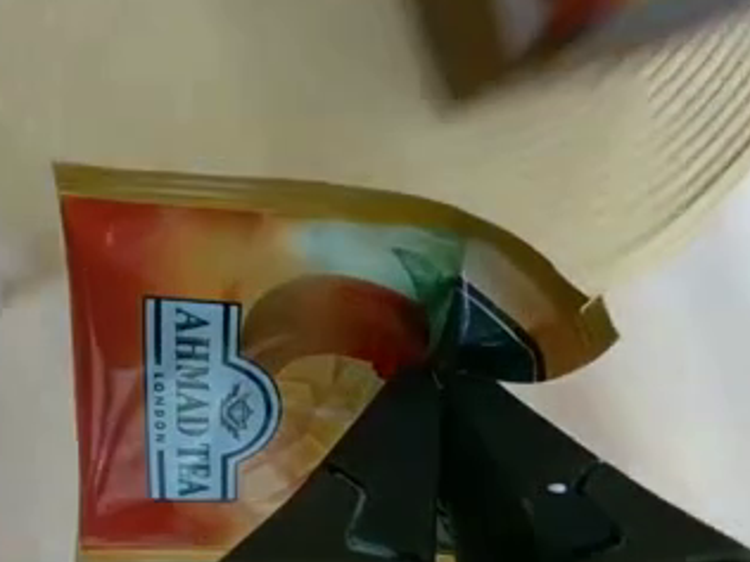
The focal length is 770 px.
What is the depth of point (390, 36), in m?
0.22
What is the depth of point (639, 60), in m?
0.25
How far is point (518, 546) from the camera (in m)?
0.07
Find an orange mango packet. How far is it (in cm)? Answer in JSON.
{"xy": [269, 290], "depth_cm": 10.5}
